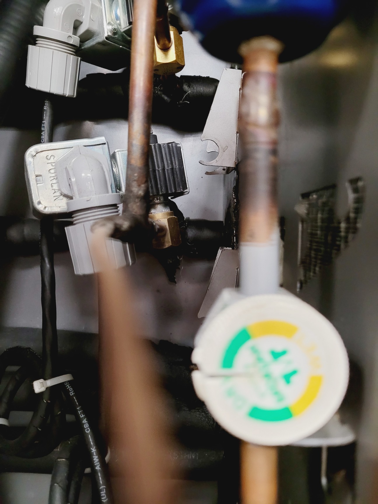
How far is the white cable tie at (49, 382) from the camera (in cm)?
20.0
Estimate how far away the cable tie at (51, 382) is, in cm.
20.0
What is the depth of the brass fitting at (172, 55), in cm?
25.2
